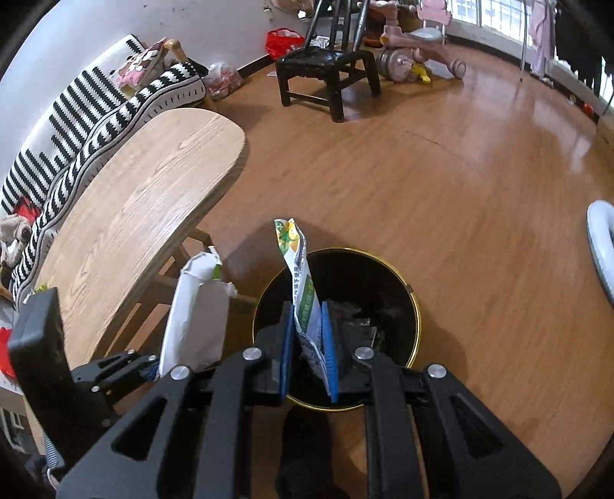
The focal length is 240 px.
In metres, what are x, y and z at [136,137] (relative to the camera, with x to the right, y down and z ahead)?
(-0.433, -0.288, 0.425)

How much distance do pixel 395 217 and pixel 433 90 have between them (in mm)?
978

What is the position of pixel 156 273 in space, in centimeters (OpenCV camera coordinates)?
(-15.7, 2.2, 20.8)

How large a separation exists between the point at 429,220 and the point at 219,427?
71.1 cm

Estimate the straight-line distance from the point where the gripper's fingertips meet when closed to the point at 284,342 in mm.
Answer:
42

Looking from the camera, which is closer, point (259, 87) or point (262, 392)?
point (262, 392)

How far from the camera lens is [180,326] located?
12.5 cm

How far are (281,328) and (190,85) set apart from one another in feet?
3.86

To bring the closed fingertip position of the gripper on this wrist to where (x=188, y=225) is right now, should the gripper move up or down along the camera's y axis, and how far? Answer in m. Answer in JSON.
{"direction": "up", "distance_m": 0.063}

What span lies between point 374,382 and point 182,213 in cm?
22.9

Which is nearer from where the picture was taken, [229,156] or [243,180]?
[229,156]

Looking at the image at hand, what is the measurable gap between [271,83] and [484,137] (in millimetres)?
1401

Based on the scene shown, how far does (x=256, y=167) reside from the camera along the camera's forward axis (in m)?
0.92

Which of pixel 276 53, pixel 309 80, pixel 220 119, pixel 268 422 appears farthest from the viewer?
pixel 276 53

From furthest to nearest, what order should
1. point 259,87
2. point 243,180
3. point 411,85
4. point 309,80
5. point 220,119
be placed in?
point 259,87 > point 309,80 > point 411,85 > point 243,180 > point 220,119

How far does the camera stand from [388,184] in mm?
721

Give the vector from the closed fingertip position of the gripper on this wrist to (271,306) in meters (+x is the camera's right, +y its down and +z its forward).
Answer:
(-0.061, 0.054, 0.249)

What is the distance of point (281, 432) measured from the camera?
45.1 cm

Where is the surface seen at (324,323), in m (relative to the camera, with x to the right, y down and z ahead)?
(0.007, 0.033, 0.105)

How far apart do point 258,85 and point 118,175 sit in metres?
1.50

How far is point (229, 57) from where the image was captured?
1358 millimetres

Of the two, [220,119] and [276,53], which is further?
[276,53]

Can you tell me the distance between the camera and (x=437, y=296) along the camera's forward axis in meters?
0.53

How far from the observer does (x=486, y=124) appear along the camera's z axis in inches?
30.16

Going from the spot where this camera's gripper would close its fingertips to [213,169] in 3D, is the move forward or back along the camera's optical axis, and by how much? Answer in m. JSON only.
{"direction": "forward", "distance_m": 0.108}

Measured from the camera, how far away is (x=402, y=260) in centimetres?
59.8

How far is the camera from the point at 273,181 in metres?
0.85
